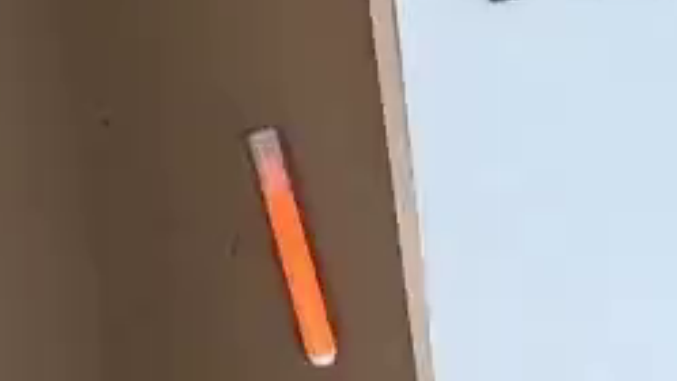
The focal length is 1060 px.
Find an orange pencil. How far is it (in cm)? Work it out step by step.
Location: (262, 142)
Edges: (261, 132), (325, 365)
Apparent span = √((325 − 261)² + (365 − 132)²) = 242 px
Real span ≈ 13.4 cm
Distance = focal length × real span ÷ apparent span = 1060 × 13.4 ÷ 242 = 58.7 cm
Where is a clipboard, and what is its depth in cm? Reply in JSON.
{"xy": [594, 91], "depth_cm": 57.5}
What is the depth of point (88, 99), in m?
0.593
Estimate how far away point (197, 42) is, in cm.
58.9
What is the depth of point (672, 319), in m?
0.575
